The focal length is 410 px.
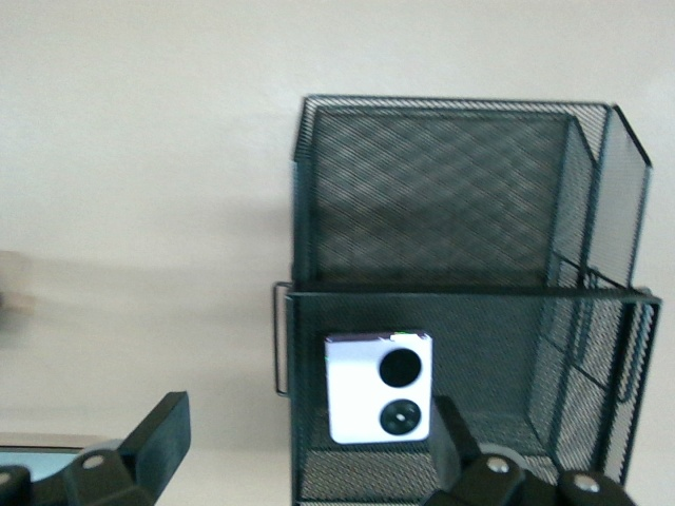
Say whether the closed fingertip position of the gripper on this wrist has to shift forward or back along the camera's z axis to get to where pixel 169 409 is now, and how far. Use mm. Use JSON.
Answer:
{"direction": "back", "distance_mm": 30}

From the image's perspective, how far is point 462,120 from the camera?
1.256 feet

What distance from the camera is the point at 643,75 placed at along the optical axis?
0.376m

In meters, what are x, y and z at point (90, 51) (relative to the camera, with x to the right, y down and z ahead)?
(-0.233, -0.190, 0.377)

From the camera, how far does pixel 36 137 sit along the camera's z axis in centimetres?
39.5

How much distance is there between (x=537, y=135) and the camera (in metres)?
0.385

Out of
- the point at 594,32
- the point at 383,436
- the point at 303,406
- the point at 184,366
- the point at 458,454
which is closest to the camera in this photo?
the point at 458,454

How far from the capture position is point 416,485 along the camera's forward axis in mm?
350

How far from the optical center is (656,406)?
1.489 feet

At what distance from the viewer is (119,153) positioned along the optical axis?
398 mm

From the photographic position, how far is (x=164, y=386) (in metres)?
0.454

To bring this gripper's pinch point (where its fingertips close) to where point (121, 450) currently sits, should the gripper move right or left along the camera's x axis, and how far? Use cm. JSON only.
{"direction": "left", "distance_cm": 5.1}

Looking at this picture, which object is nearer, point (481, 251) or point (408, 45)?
point (408, 45)

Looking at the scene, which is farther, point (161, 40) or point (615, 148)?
point (161, 40)

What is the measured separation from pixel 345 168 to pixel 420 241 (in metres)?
0.105

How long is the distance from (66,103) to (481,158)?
40.1 centimetres

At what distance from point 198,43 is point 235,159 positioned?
109mm

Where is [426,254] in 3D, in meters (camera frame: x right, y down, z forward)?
(0.087, 0.000, 0.413)

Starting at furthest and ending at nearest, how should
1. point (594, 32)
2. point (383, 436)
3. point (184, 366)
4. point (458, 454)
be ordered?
point (184, 366), point (594, 32), point (383, 436), point (458, 454)

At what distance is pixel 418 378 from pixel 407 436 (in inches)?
1.93

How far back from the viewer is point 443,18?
1.205ft

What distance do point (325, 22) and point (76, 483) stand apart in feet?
1.261

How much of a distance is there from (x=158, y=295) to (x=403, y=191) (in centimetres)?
27.6

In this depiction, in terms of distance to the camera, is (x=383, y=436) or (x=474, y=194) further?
(x=474, y=194)

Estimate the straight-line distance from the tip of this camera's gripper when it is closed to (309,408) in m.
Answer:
0.224

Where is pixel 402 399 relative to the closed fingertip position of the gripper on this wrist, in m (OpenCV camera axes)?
(0.056, 0.045, 0.131)

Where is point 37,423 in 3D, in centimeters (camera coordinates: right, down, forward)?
(-34.9, 19.5, 46.6)
